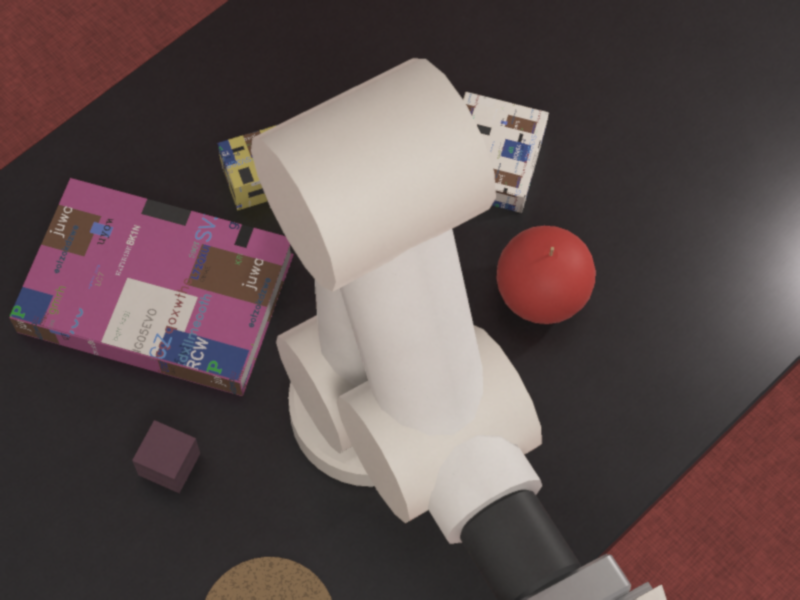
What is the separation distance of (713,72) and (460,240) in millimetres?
273

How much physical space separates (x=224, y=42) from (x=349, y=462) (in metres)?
0.405

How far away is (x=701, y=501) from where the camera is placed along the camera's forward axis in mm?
2117

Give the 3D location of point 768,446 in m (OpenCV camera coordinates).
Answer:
(0.520, 0.207, 2.154)

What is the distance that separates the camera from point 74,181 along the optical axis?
1.210 m

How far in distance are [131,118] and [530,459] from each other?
1.434ft

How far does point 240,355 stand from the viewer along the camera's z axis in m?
1.150

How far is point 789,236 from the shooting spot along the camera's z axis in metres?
1.235

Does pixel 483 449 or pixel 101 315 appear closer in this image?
pixel 483 449

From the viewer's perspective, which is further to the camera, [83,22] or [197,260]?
[83,22]

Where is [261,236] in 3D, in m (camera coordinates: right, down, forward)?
(-0.108, -0.050, 1.193)

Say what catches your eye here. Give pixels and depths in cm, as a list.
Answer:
- book [154, 286]: 117.3 cm

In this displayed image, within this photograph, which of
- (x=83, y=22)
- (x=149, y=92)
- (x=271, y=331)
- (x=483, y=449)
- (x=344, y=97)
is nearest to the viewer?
(x=344, y=97)

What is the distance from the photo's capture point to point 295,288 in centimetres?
120.6

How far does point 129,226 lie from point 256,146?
0.401m

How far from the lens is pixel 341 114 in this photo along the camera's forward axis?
0.798 m

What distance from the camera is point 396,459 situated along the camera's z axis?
94.0 cm

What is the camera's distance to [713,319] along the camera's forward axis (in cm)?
120.3
